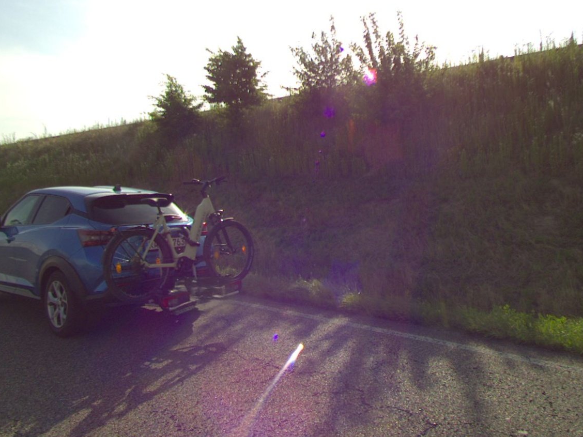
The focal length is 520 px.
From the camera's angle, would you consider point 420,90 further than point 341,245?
Yes

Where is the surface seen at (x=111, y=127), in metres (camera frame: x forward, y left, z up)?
(28.42, 9.88, 4.90)

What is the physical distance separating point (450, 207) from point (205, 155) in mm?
10621

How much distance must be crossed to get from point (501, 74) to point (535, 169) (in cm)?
421

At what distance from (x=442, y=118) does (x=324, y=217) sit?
9.85m

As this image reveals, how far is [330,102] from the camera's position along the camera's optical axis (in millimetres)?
15965

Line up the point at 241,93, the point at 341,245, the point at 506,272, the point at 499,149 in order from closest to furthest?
the point at 341,245, the point at 506,272, the point at 499,149, the point at 241,93

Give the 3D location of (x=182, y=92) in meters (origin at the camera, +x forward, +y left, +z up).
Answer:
(20.90, 4.44, 5.00)

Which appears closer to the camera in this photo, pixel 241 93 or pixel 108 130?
pixel 241 93

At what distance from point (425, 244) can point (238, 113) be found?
36.4 ft

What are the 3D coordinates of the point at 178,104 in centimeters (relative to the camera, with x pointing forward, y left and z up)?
(2063, 452, 446)

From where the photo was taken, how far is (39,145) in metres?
34.9

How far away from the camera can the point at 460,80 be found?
13.9 metres

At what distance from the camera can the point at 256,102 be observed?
60.7 ft

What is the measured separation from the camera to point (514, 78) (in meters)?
12.5

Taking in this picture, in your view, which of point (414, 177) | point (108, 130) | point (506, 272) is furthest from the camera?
point (108, 130)

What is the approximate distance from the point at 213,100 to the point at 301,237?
14.6 metres

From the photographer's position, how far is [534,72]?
492 inches

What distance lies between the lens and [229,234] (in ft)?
13.6

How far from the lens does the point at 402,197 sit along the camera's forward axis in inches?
433

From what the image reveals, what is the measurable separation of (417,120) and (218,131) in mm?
8949

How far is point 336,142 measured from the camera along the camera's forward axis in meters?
14.8
